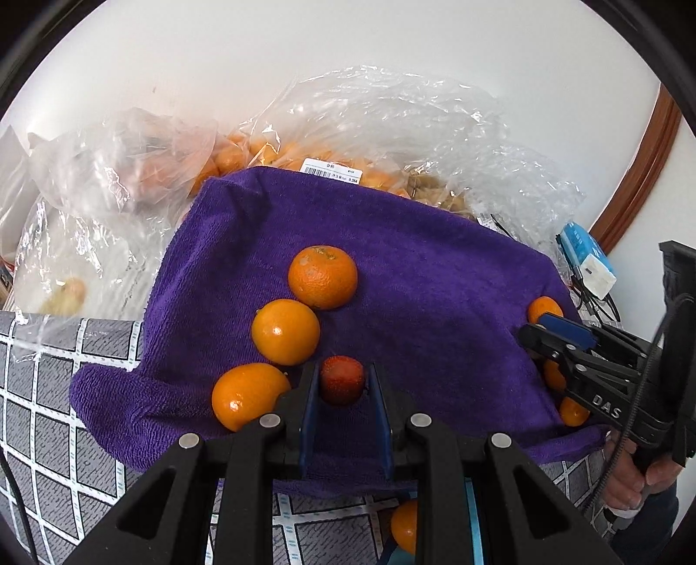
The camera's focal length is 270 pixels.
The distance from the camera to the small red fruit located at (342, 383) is 10.7 centimeters.
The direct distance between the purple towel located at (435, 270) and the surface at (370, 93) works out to 19.0 centimeters.
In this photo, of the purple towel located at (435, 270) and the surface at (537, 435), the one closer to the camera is the surface at (537, 435).
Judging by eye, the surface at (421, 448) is 6.9 centimeters from the camera.
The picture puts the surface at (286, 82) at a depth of 22.6 centimeters.
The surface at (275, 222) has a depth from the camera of 19.5 centimeters.
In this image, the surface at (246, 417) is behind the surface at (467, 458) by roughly 3.2 centimeters.
